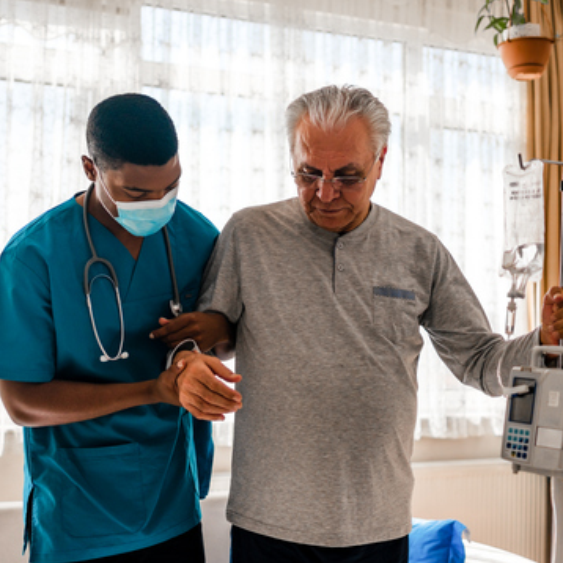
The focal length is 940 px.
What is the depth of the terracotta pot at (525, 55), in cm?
346.9
